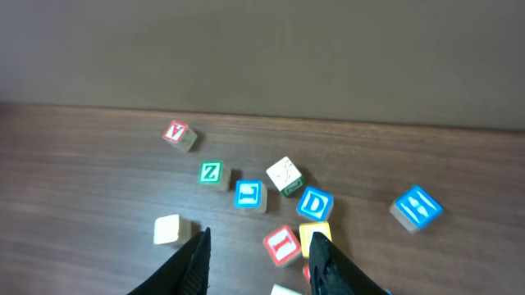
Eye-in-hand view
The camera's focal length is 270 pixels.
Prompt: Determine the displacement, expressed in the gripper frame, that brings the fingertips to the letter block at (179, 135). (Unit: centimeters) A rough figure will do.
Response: 11cm to the left, 6cm down, 26cm forward

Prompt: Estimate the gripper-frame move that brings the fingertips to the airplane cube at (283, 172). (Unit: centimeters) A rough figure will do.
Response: 2cm to the right, 8cm down, 19cm forward

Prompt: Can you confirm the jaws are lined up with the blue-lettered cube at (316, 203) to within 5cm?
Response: no

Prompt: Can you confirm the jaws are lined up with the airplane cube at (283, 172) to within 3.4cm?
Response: no

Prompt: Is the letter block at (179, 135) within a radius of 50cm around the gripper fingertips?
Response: yes

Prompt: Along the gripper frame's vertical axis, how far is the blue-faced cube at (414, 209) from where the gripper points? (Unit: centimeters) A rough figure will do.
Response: 9cm down

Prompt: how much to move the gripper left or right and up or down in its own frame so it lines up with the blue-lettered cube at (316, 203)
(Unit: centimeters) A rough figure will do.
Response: 6cm to the right, 10cm down

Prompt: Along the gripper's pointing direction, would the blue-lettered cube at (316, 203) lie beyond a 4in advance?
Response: yes

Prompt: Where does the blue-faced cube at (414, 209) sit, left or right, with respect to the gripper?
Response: right

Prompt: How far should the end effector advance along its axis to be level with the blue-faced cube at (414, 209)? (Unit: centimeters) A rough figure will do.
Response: about 13cm

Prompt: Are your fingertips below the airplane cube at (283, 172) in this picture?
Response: yes

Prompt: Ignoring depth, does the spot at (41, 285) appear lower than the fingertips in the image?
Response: yes

